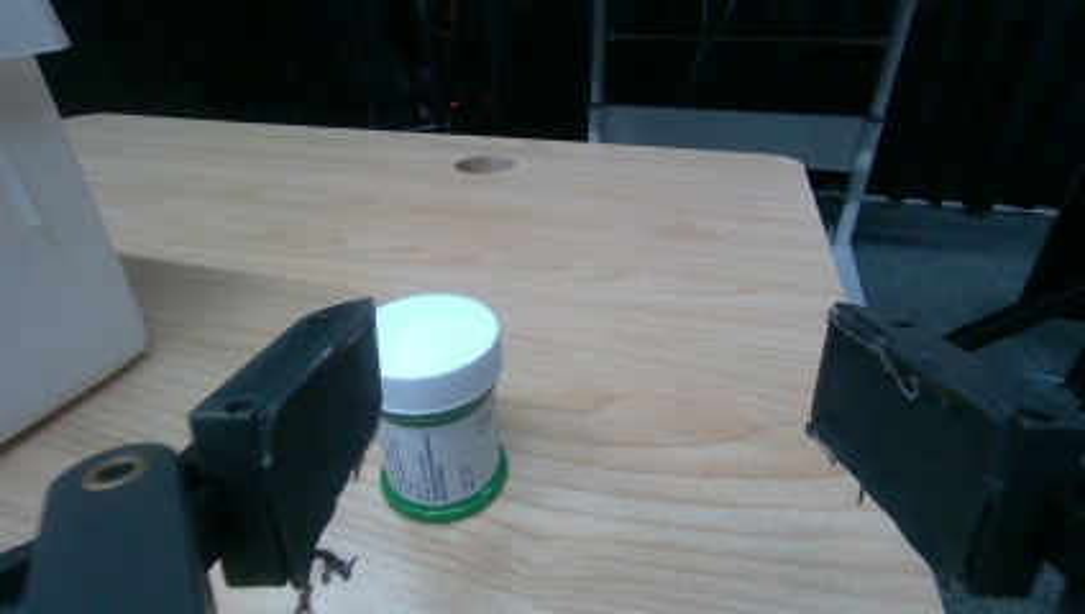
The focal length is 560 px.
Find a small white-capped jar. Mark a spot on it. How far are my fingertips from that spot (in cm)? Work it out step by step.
Where the fingertips would meet: at (585, 339), depth ≈ 11.2 cm
Small white-capped jar: at (438, 408), depth ≈ 13.9 cm
Ahead = object depth − fingertip depth = 13.9 − 11.2 = 2.7 cm
Right of the fingertips ≈ -3.4 cm
Down from the fingertips ≈ 1.9 cm
Distance = √(ahead² + right² + down²) = √(2.7² + (-3.4)² + 1.9²) = 4.7 cm
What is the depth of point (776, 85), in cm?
169.0
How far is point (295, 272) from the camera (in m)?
0.297
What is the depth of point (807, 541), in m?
0.153
